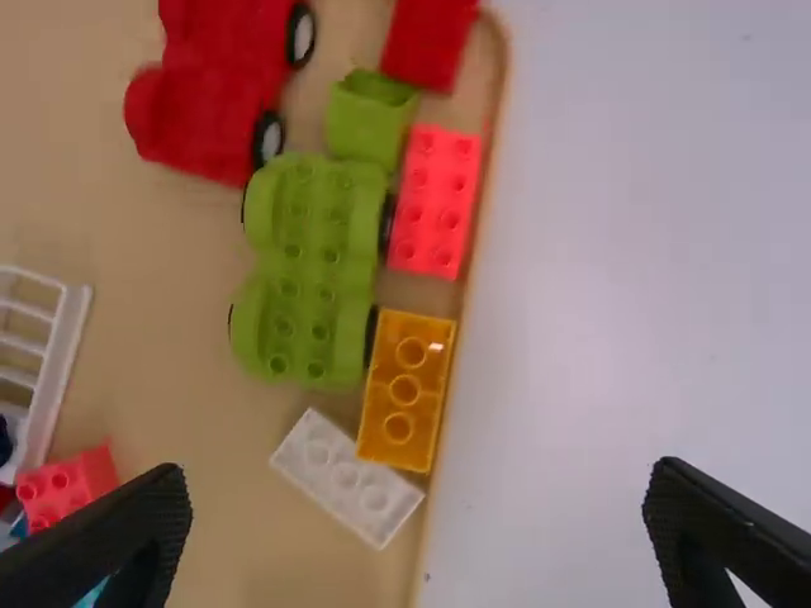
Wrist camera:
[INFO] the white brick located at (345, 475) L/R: left
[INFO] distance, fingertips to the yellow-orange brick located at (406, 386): 10.9 cm
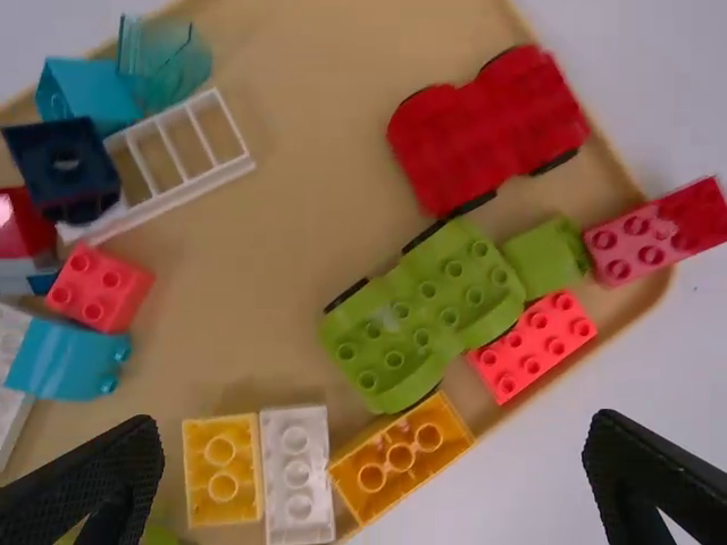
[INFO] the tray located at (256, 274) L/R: left
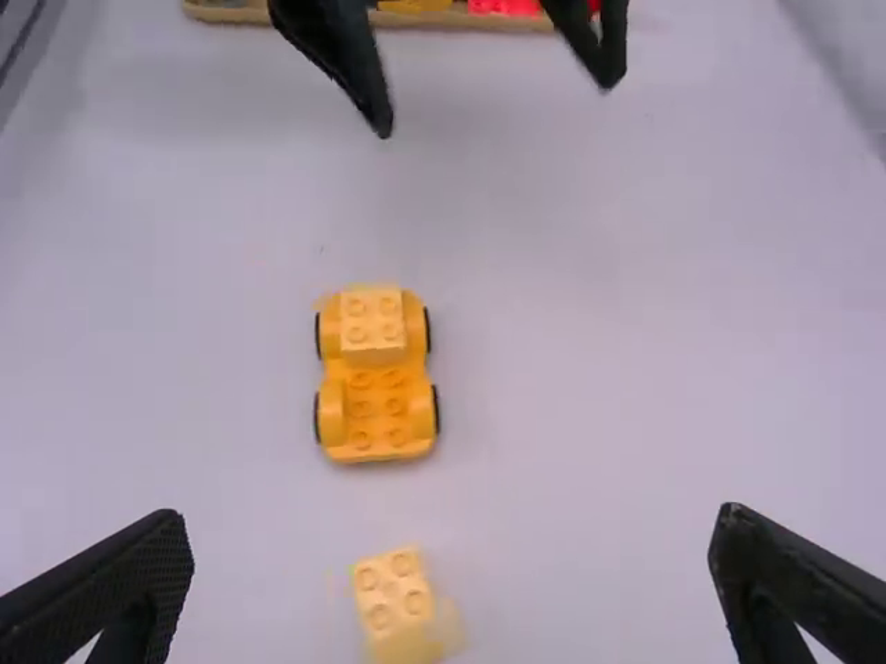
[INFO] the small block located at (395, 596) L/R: left
